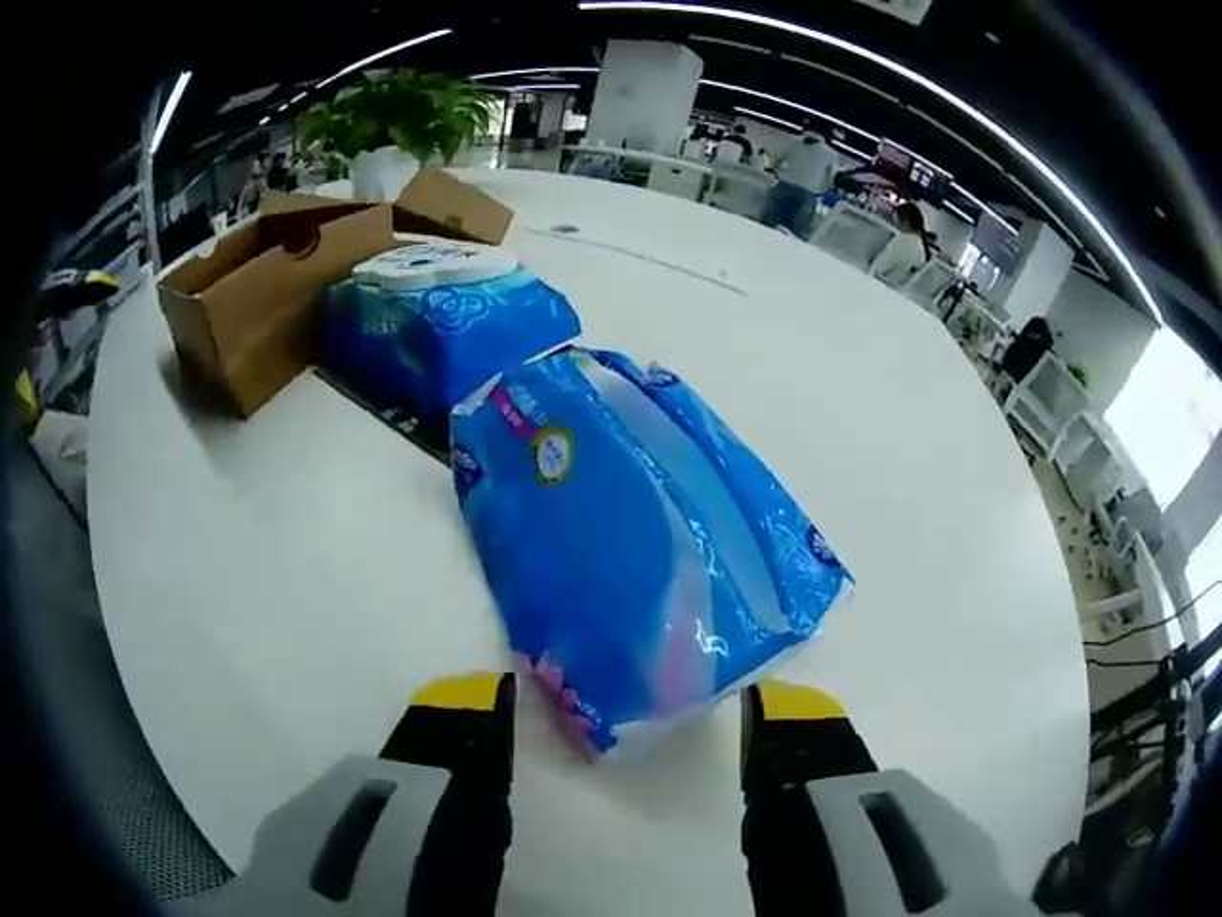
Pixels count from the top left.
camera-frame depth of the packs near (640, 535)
Approximately 10 centimeters.

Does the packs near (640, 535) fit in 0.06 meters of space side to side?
No.

